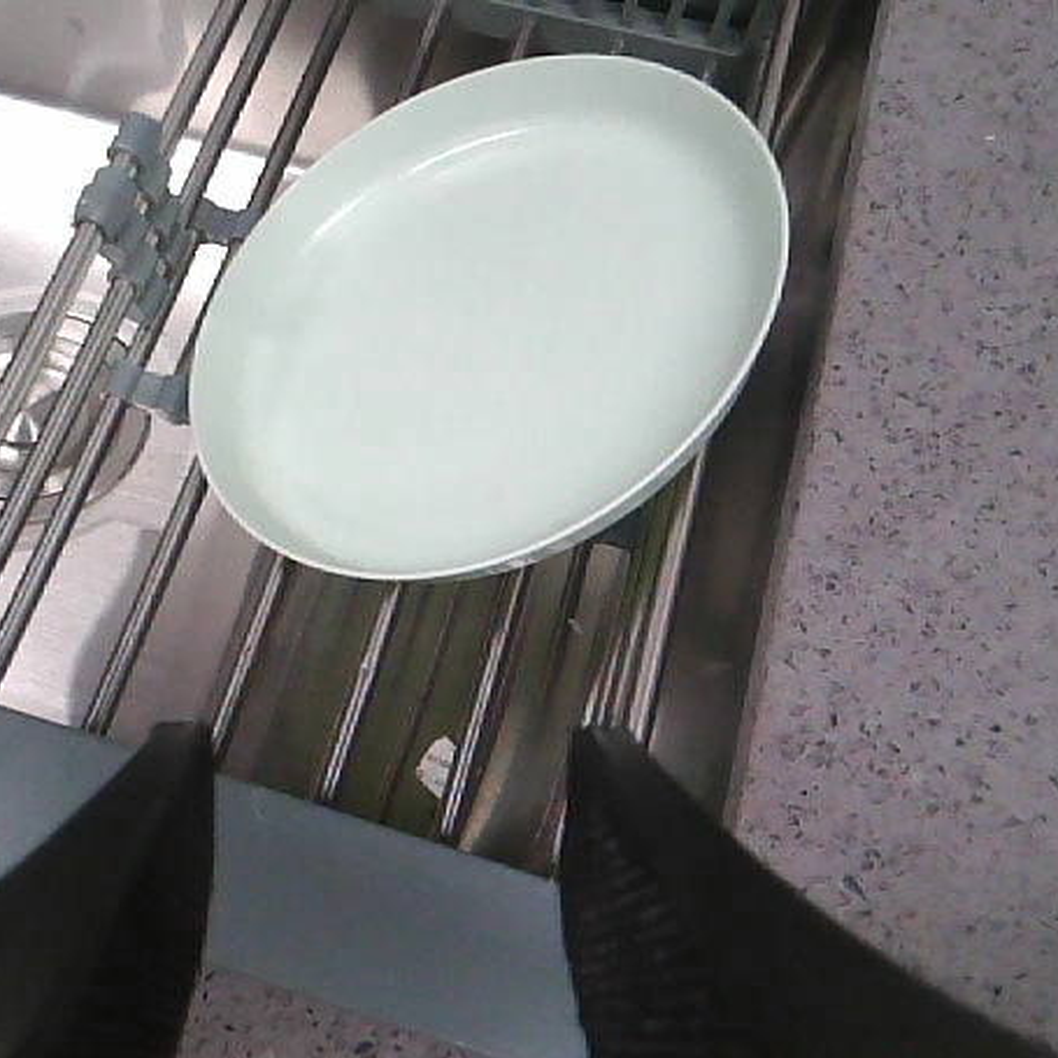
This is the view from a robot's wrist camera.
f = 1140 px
For a two-finger grasp, how wide is the plate? Roughly is fine.
Answer:
I'd put it at 18 centimetres.
